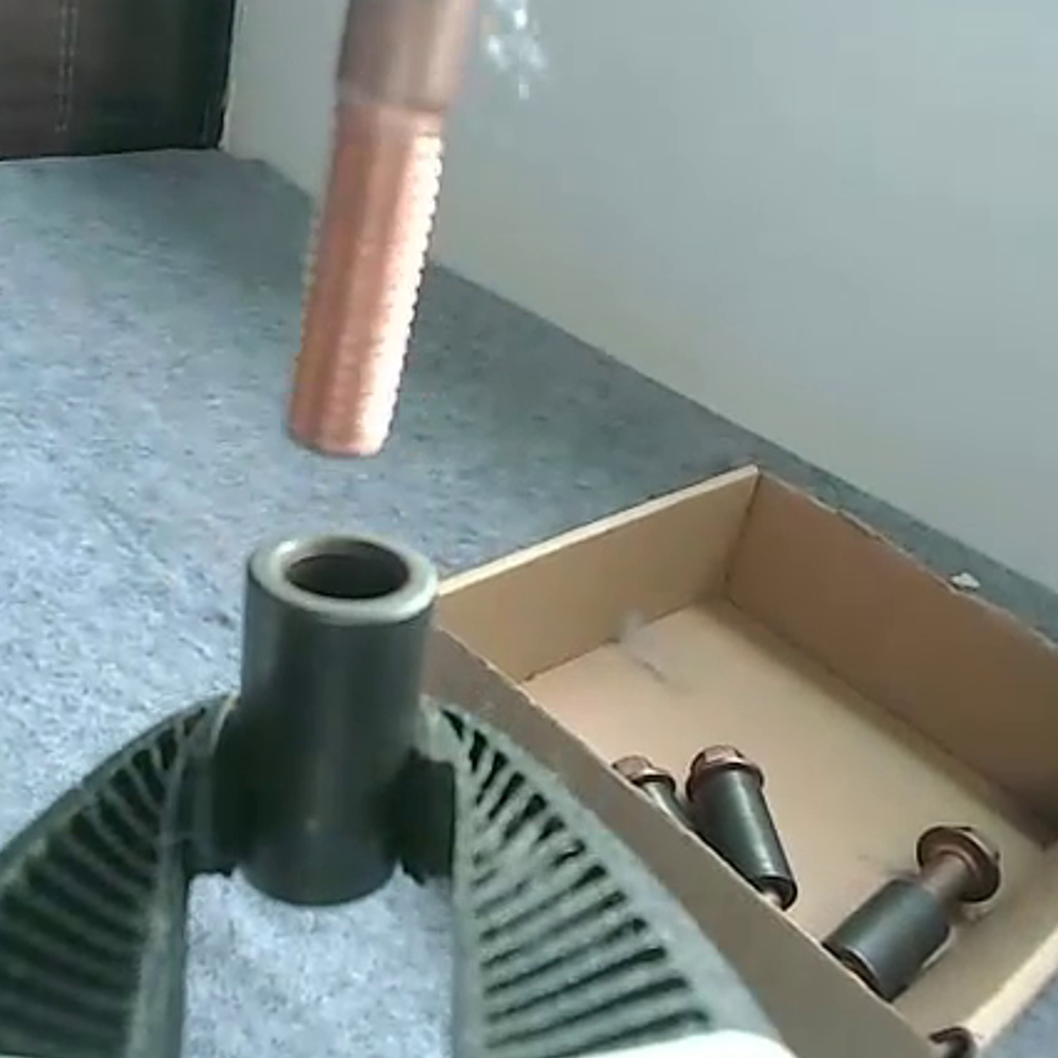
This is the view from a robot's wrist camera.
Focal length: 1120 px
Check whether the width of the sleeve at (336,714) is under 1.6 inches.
Yes
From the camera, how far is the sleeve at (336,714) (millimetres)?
Around 103 millimetres.
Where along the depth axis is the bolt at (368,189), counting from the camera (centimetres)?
Somewhere near 8.1 centimetres.
